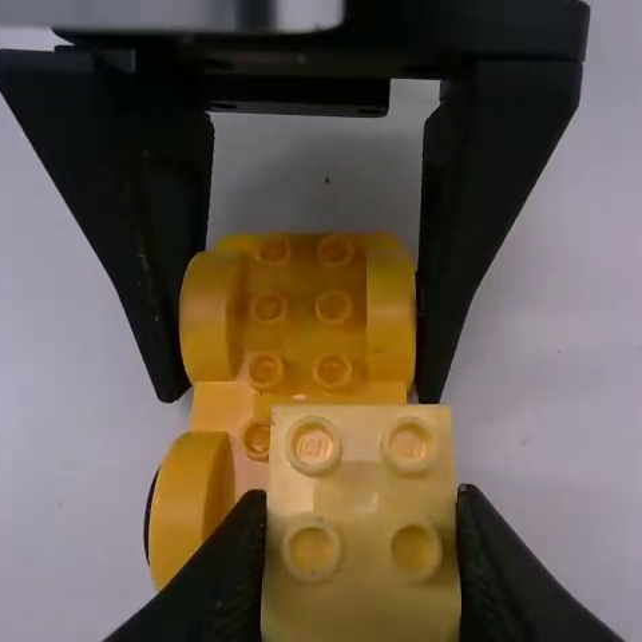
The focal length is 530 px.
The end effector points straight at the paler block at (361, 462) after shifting 0.0 centimeters to the right and 1.2 centimeters up.
